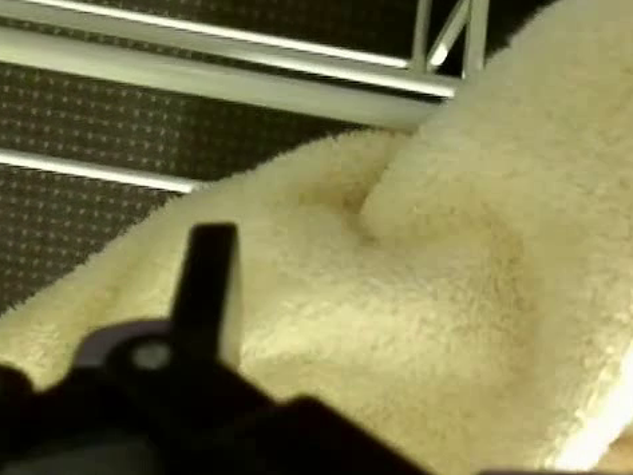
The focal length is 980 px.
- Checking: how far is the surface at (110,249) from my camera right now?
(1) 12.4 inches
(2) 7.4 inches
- 1
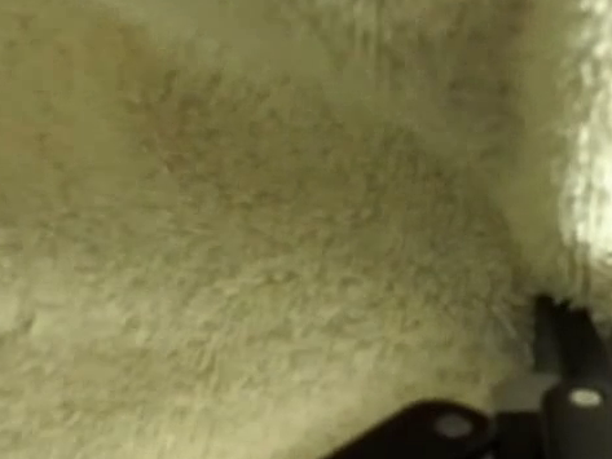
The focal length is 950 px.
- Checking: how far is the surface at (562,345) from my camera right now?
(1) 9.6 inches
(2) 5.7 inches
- 2
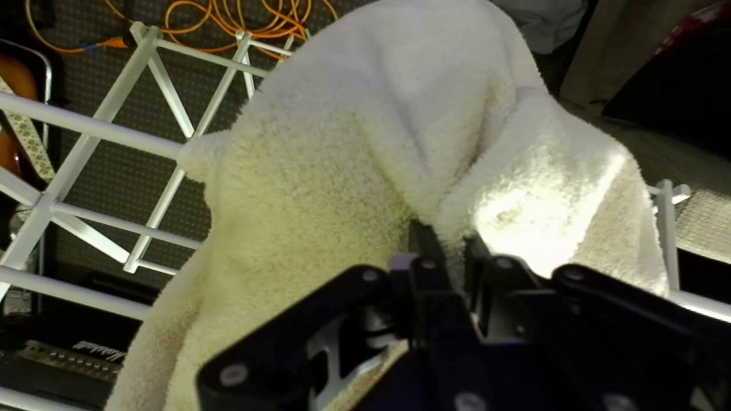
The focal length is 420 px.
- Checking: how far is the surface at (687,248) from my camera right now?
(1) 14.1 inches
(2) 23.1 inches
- 2
